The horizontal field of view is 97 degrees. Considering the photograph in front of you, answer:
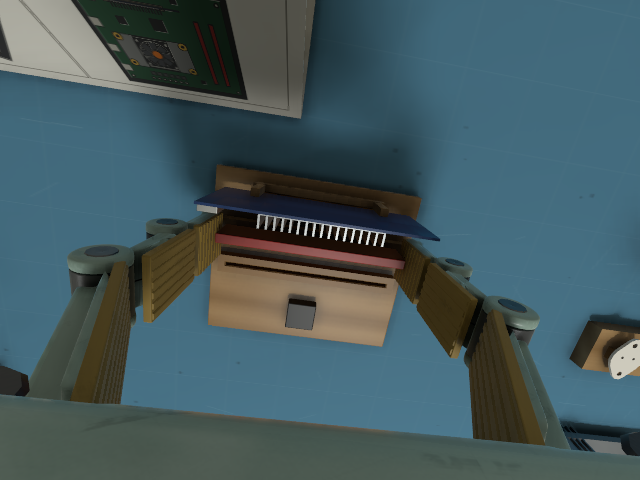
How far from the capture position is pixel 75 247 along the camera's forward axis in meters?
0.24

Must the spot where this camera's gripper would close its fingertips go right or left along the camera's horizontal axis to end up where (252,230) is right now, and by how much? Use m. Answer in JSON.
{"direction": "left", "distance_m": 0.044}

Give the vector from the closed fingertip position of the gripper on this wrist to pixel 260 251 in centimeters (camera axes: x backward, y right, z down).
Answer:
(-3.5, -4.3, 0.1)

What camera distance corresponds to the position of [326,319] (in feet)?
0.83

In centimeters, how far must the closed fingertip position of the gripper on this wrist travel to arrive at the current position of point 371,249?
4.6

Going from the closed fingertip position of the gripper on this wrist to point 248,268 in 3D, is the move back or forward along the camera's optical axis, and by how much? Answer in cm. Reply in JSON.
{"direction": "forward", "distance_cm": 3.1}

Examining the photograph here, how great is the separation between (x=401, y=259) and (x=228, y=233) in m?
0.12

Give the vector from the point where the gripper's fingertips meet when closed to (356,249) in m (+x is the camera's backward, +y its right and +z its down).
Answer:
(-0.008, 0.032, -0.002)

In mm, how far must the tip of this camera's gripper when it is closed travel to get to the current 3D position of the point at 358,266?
57

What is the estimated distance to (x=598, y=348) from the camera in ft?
0.86

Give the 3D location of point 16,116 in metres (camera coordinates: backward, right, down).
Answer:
(-0.208, -0.221, -0.090)

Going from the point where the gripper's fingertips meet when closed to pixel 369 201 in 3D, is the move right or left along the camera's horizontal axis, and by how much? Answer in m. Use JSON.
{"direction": "right", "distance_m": 0.043}

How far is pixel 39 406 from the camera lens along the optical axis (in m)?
0.03

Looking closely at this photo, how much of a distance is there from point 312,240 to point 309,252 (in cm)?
1.6

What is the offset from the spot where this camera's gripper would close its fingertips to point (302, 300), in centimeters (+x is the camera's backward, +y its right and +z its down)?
(-4.7, -0.9, 4.3)

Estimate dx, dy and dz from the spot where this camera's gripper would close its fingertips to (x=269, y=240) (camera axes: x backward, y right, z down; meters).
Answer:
(0.004, -0.029, -0.008)

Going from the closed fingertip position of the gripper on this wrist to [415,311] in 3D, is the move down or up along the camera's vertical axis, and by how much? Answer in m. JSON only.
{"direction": "down", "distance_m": 0.057}

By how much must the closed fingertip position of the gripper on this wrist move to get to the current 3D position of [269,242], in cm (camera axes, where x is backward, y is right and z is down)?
(0.5, -2.9, -0.7)

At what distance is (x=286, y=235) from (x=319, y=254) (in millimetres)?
31

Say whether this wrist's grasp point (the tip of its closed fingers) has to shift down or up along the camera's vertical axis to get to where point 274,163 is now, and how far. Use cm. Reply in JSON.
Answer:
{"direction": "up", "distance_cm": 6.8}
